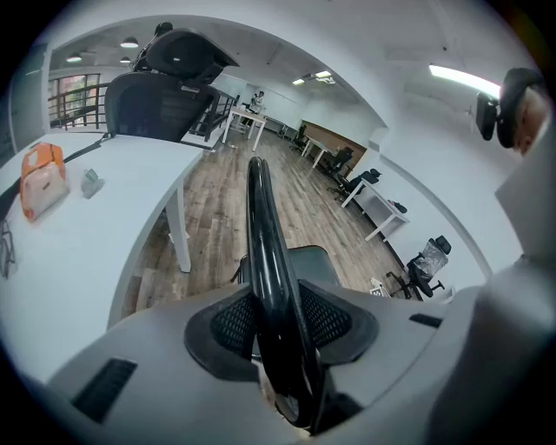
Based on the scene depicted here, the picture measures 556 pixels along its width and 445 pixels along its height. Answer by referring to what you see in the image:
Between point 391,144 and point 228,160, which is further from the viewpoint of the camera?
point 391,144

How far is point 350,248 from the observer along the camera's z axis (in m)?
1.720

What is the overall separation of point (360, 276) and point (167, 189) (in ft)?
6.115

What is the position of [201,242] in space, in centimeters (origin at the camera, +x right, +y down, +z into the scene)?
(-58.5, 18.9, 90.7)

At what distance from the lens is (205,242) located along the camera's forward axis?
0.928 meters

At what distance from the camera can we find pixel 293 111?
17.430ft

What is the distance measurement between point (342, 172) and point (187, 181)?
4.087 metres

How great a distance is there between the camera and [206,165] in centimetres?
163.8

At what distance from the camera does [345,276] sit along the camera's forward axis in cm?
128.9

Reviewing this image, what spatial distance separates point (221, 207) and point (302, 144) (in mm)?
4982

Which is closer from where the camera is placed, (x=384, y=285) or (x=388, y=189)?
(x=384, y=285)

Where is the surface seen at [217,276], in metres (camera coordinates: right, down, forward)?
(-0.408, 0.399, 0.799)

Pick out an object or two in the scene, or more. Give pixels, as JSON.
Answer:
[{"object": "black backrest", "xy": [149, 105]}]

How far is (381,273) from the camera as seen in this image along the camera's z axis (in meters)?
1.609

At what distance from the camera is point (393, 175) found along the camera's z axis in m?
2.378

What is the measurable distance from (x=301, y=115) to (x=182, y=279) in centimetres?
756.0

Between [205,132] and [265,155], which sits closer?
[205,132]

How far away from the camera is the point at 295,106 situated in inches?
202.06
